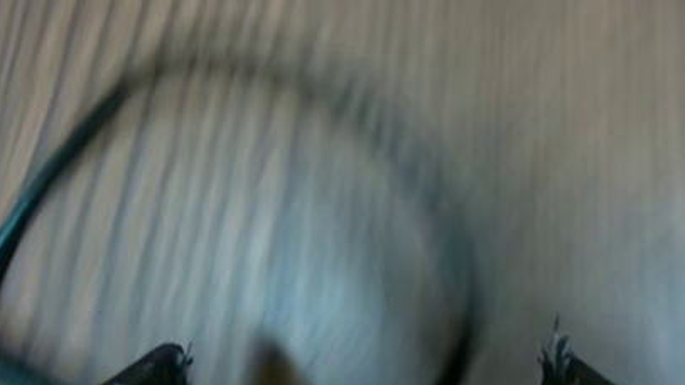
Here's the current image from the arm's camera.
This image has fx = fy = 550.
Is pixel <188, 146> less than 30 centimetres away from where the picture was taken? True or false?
True
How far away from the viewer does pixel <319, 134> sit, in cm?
Approximately 13.7 centimetres.
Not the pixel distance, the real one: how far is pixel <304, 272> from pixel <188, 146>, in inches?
~1.7 inches
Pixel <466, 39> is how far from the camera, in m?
About 0.137 metres from the camera.
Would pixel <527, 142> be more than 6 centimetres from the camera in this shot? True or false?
True
